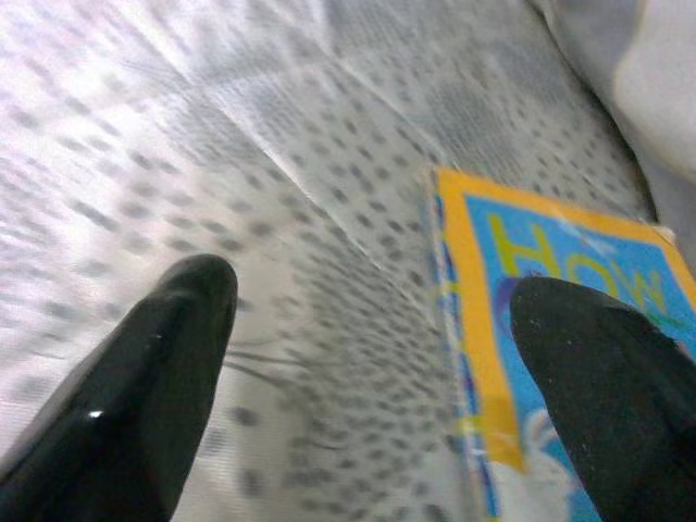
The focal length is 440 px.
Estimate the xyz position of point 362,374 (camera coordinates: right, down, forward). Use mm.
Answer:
(4, 40, 153)

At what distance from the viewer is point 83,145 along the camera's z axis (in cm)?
17.8

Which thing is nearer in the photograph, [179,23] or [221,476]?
[221,476]

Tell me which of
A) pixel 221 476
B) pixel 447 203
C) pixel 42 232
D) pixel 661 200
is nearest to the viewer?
pixel 221 476

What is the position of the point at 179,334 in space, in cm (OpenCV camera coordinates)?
(-2.7, 1.2, 6.9)

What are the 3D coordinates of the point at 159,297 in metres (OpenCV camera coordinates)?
(-0.033, 0.007, 0.077)

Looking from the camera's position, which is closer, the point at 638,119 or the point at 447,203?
the point at 447,203

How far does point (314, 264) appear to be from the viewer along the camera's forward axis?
0.18m

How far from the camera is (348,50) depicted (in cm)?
28.6

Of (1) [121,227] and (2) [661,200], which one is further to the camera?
(2) [661,200]

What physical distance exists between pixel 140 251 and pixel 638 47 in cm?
32.8

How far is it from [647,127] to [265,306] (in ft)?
0.88

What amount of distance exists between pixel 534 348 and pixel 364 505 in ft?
0.24

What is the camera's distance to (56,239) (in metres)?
0.15

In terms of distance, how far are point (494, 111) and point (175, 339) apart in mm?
286

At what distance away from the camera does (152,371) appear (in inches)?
2.42

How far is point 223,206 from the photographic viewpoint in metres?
0.18

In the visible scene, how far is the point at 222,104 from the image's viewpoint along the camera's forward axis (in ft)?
0.71

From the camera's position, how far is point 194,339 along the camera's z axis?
0.07m

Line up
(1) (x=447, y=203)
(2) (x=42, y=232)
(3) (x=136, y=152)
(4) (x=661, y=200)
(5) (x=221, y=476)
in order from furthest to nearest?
(4) (x=661, y=200) → (1) (x=447, y=203) → (3) (x=136, y=152) → (2) (x=42, y=232) → (5) (x=221, y=476)

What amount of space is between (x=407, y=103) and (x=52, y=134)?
0.18 m

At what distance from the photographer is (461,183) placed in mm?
235

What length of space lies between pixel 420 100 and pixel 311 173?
0.363 feet
